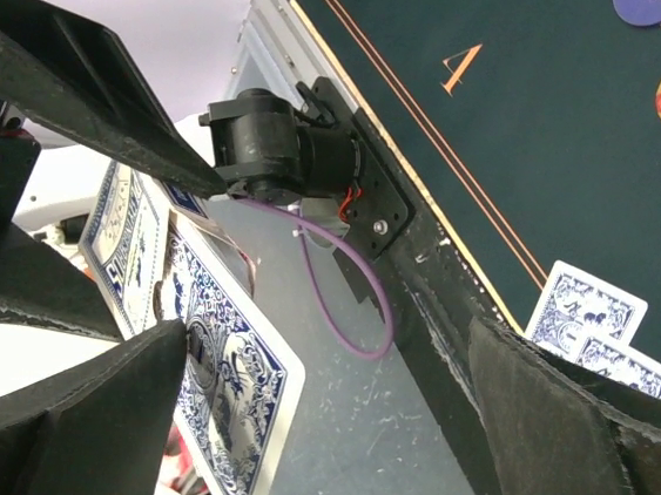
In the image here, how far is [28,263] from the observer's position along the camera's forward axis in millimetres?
196

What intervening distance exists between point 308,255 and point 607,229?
329 mm

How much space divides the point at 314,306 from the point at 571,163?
319 millimetres

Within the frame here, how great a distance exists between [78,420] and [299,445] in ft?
1.859

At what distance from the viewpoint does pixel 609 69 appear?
1.032 feet

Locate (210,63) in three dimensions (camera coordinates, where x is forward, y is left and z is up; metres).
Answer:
(0.707, 0.165, 0.252)

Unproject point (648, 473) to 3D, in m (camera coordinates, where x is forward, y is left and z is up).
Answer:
(0.064, -0.041, -0.029)

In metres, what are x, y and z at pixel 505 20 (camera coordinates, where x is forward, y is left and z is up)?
(0.372, -0.126, 0.164)

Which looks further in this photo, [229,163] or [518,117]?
[229,163]

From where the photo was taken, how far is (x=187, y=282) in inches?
5.70

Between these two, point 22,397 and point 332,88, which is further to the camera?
point 332,88

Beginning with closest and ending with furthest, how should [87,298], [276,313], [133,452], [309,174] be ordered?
[133,452]
[87,298]
[309,174]
[276,313]

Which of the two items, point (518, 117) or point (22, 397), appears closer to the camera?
point (22, 397)

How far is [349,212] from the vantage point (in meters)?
0.513

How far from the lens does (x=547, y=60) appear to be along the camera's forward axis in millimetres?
347

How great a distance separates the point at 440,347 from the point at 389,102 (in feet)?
0.737

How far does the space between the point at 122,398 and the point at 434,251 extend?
14.10 inches

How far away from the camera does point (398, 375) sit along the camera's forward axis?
46.9 cm

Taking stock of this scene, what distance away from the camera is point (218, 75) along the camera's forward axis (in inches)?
28.65

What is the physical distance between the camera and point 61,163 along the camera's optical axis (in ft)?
1.354

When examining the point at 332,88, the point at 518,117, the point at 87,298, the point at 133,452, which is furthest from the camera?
the point at 332,88

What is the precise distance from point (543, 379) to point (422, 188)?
360mm

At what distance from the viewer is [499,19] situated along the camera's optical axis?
1.235 feet
